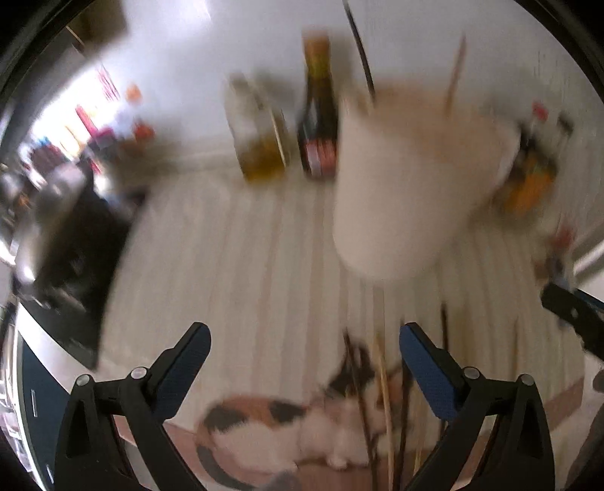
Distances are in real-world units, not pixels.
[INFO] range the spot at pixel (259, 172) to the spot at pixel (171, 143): 225 mm
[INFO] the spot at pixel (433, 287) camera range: 283 mm
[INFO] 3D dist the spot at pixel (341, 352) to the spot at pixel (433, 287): 156 mm
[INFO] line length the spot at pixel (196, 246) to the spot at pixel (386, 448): 392 mm
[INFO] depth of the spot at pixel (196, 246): 336 mm
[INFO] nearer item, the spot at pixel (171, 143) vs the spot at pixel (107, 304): the spot at pixel (107, 304)
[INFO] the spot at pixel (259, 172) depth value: 345 mm
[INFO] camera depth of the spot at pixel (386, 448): 197 mm
